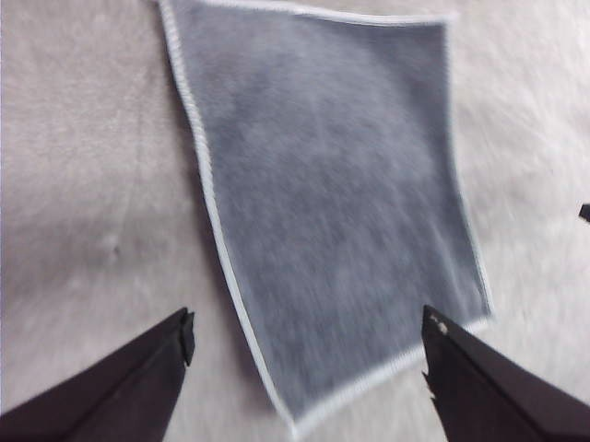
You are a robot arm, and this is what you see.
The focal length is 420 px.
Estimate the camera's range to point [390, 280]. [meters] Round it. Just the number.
0.29
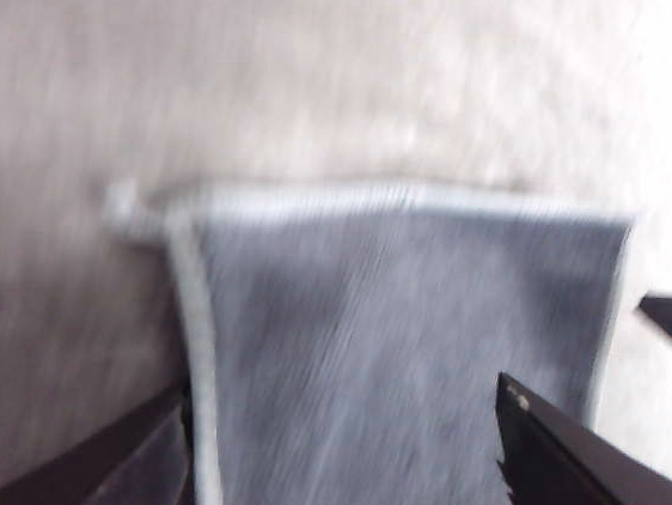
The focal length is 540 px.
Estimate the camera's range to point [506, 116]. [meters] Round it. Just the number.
0.26
